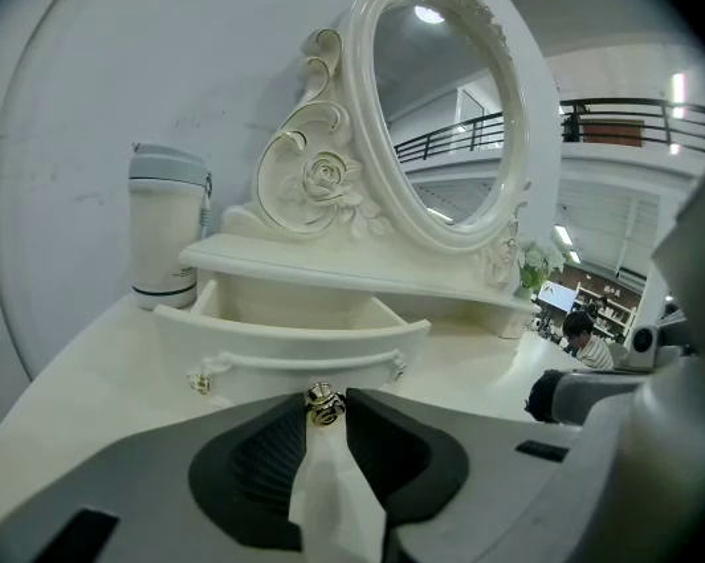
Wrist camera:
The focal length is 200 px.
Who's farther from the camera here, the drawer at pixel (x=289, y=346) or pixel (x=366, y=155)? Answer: Pixel (x=366, y=155)
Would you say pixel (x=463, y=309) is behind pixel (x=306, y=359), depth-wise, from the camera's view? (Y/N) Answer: Y
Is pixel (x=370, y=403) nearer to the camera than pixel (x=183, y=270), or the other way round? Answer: Pixel (x=370, y=403)
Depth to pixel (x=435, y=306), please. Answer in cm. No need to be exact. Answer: About 40 centimetres
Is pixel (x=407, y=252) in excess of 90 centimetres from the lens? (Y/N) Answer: N
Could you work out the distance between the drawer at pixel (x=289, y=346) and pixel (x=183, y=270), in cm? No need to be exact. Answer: About 18 centimetres
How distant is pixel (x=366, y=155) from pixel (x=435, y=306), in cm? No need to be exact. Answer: About 31 centimetres
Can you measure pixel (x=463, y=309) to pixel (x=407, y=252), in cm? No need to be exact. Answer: About 23 centimetres
